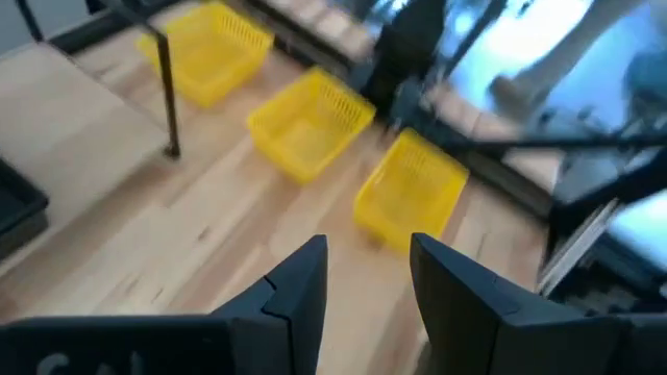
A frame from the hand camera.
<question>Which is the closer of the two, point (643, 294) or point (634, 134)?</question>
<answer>point (634, 134)</answer>
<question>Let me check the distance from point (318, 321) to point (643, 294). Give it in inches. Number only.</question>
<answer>29.1</answer>
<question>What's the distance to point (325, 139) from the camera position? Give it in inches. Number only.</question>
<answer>20.1</answer>
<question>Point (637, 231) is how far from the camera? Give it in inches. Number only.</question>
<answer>23.2</answer>
